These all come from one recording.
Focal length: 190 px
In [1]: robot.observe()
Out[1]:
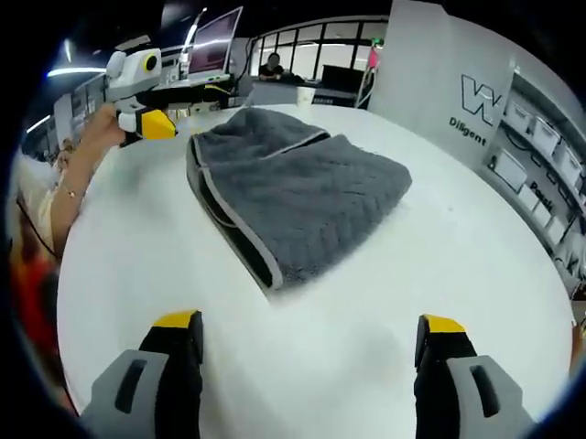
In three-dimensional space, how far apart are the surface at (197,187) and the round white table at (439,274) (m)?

0.304 metres

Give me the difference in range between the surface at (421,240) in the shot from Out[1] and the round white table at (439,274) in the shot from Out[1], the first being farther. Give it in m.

0.035 metres

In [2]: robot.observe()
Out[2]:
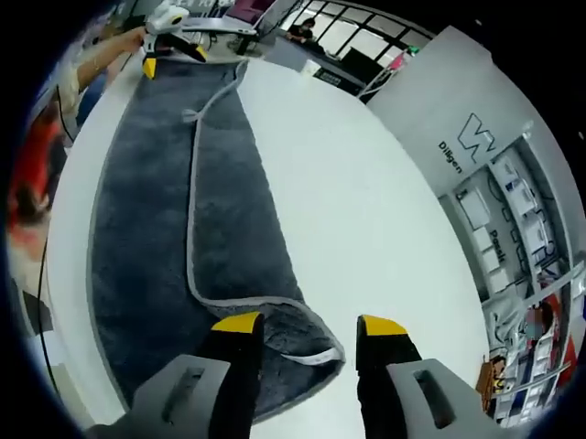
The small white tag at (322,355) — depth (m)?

0.143 metres

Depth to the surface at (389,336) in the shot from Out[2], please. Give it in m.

0.075 metres

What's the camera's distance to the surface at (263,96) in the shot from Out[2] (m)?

0.390 metres

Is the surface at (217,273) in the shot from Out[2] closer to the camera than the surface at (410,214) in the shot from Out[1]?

Yes

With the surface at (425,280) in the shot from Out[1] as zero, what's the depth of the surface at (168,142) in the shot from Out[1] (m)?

0.165 metres

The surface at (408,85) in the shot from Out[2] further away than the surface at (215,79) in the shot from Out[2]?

Yes

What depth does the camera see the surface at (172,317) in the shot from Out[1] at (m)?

0.080 metres

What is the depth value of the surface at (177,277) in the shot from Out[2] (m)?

0.145 metres

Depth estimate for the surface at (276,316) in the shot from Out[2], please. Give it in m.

0.134 metres

